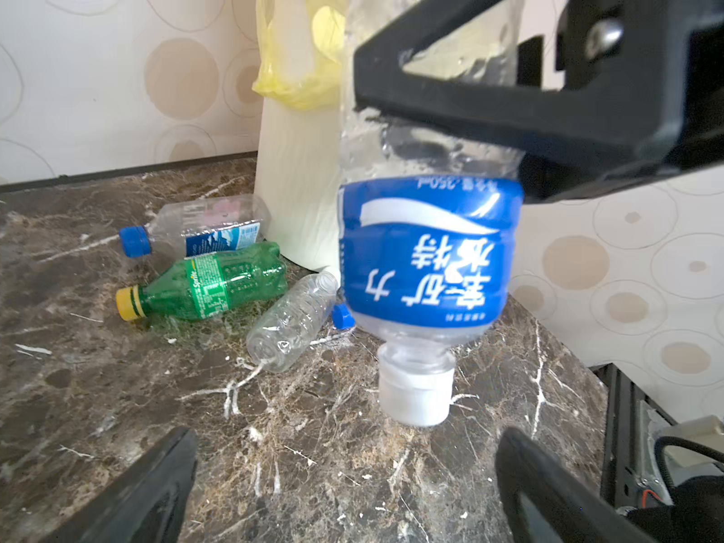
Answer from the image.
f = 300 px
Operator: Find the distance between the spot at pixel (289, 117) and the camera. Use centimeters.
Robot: It's roughly 30.2 cm from the lens.
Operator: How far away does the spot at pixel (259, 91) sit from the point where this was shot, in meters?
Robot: The camera is 0.273 m from the spot at pixel (259, 91).
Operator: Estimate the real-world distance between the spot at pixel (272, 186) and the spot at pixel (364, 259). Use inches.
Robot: About 12.0 in apart.
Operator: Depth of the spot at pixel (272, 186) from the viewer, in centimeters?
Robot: That's 37.3 cm.
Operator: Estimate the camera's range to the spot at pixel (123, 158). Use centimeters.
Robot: Approximately 42.0 cm.
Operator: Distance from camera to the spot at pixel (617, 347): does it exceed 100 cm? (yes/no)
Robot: No.
